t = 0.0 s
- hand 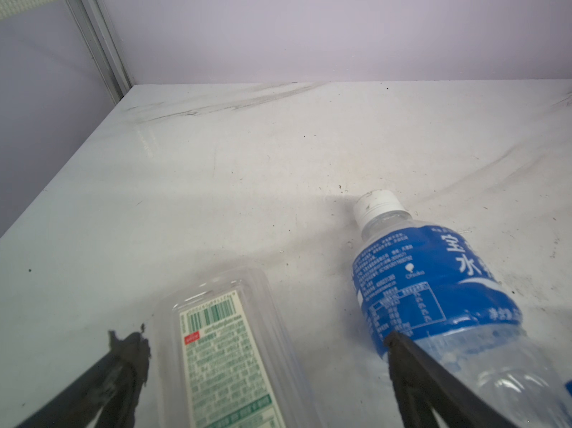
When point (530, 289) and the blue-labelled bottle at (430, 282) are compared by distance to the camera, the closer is the blue-labelled bottle at (430, 282).
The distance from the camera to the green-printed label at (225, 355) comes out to 9.1 centimetres.
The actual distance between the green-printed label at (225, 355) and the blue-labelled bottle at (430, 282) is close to 9.1 centimetres.
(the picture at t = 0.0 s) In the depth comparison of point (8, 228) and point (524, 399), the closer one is point (524, 399).
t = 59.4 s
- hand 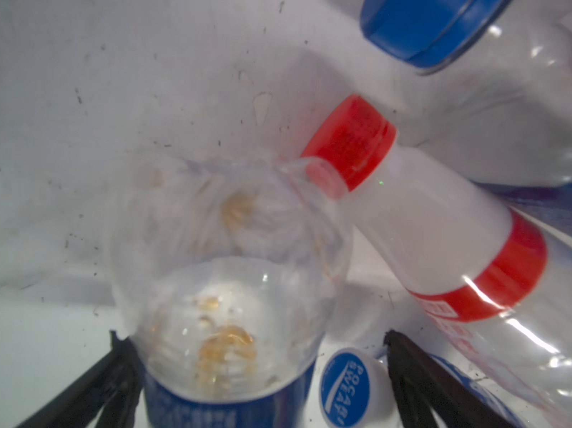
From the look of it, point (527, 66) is 10.3 centimetres from the camera.
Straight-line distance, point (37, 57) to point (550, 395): 20.1 centimetres.
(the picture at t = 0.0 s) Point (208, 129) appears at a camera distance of 29.1 centimetres.
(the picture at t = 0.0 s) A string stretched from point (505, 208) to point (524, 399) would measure 13.9 centimetres.
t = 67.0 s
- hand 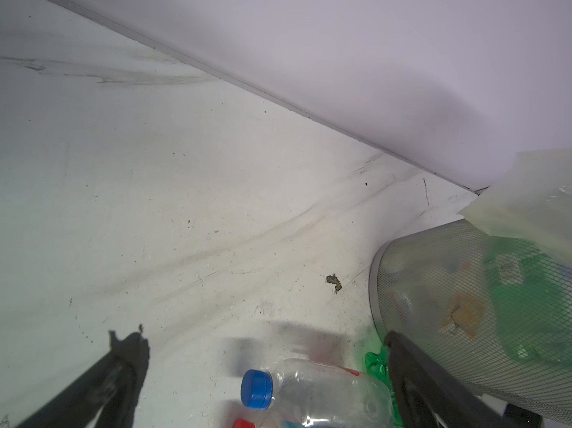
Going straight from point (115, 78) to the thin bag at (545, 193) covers 47.2 centimetres.
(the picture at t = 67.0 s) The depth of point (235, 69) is 38.6 centimetres.
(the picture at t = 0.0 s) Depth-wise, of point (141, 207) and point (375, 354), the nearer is point (375, 354).
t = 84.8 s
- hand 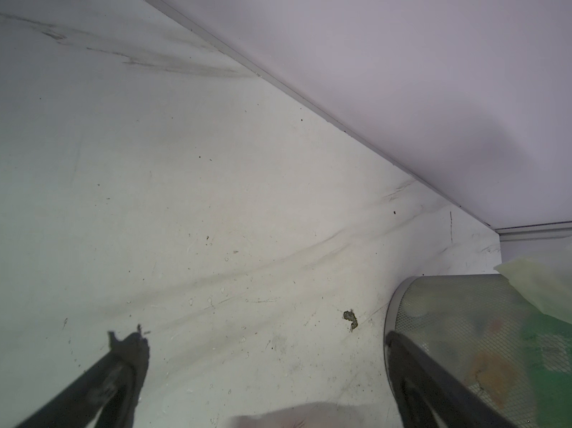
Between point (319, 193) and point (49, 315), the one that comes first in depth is point (49, 315).
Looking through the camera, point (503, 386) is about 27.5 centimetres away.
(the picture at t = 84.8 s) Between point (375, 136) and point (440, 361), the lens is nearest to point (440, 361).
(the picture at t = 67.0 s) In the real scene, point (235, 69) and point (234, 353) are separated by 38.8 centimetres, point to point.
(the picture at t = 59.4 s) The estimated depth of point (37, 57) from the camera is 7.1 centimetres.
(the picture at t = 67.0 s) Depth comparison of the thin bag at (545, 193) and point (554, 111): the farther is point (554, 111).
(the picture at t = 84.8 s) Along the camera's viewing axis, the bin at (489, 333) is 30.2 centimetres out.
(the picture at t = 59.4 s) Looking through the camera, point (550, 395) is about 9.0 centimetres away.
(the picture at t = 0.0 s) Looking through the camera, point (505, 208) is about 21.7 centimetres away.
